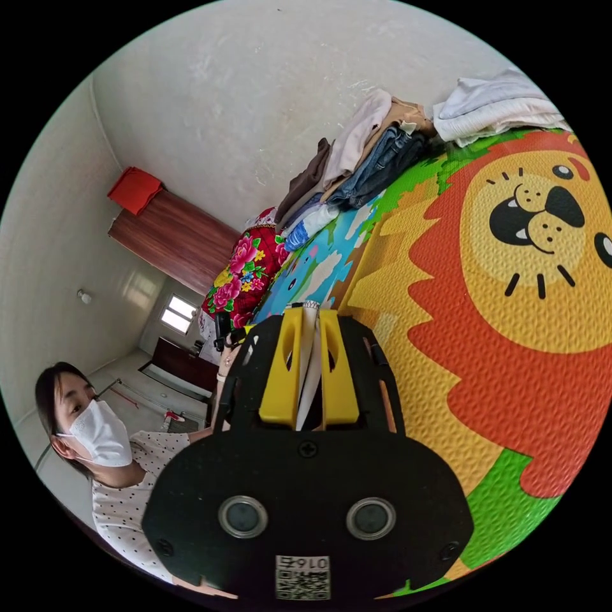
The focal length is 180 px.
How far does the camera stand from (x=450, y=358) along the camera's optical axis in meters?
0.110

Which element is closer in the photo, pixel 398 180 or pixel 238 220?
pixel 398 180

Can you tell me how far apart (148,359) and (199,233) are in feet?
14.326

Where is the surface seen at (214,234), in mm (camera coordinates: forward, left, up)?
(1659, 978, 808)

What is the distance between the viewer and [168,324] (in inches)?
166.59

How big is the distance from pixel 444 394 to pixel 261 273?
3.479ft

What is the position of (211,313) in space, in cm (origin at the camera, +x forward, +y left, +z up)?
(111.4, 64.0, -1.5)

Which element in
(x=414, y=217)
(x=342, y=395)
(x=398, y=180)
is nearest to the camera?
(x=342, y=395)

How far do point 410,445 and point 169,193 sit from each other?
245.2 centimetres

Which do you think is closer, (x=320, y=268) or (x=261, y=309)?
(x=320, y=268)

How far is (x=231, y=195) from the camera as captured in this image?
1242 mm

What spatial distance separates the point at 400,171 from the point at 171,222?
2.078 metres

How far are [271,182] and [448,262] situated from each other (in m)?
1.221

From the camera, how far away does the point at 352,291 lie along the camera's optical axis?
29.0 centimetres

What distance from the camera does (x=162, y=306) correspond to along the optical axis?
4.157 meters

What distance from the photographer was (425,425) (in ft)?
0.326

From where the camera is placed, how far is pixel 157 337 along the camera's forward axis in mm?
4045

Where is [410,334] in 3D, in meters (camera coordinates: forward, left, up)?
(0.157, -0.099, -0.022)

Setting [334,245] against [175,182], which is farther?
[175,182]

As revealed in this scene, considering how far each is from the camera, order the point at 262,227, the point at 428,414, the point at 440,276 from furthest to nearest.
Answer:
1. the point at 262,227
2. the point at 440,276
3. the point at 428,414

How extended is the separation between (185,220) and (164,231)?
0.250 m

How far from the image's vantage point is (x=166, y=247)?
1.448 meters

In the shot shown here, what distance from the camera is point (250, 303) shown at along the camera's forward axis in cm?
100.9
